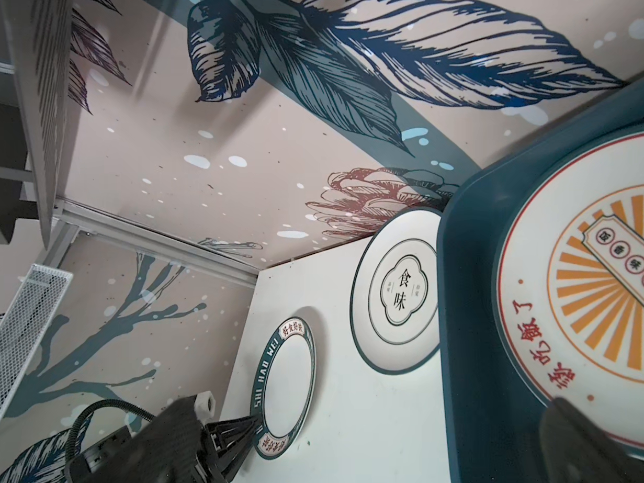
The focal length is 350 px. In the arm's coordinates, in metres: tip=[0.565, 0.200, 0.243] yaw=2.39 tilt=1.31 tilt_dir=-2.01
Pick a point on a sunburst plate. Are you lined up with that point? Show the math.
Sunburst plate: pixel (642, 286)
Spot straight below the gripper: (620, 469)
Error right in the picture ~ 0.049 m
Error up in the picture ~ 0.078 m
Picture right, in the arm's axes = (cos(yaw), sin(yaw)) = (cos(2.39), sin(2.39)) = (-0.731, 0.683)
Picture up, in the arm's axes = (-sin(yaw), cos(yaw)) = (-0.683, -0.731)
Move = error right * picture right + error up * picture up = 0.049 * (-0.731, 0.683) + 0.078 * (-0.683, -0.731) = (-0.089, -0.024) m
New position = tip + move = (0.565, 0.200) + (-0.089, -0.024) = (0.476, 0.176) m
Distance to move = sqrt((-0.089)**2 + (-0.024)**2) = 0.092 m
Lined up (within 0.02 m)? 0.092 >= 0.02, so no
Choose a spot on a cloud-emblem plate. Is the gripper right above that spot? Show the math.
Cloud-emblem plate: pixel (399, 296)
Spot straight below the gripper: (620, 469)
Error right in the picture ~ -0.177 m
Error up in the picture ~ 0.175 m
Picture right, in the arm's axes = (cos(yaw), sin(yaw)) = (cos(2.39), sin(2.39)) = (-0.731, 0.683)
Picture up, in the arm's axes = (-sin(yaw), cos(yaw)) = (-0.683, -0.731)
Move = error right * picture right + error up * picture up = -0.177 * (-0.731, 0.683) + 0.175 * (-0.683, -0.731) = (0.010, -0.249) m
New position = tip + move = (0.565, 0.200) + (0.010, -0.249) = (0.575, -0.049) m
Distance to move = sqrt(0.010**2 + (-0.249)**2) = 0.249 m
Lined up (within 0.02 m)? 0.249 >= 0.02, so no
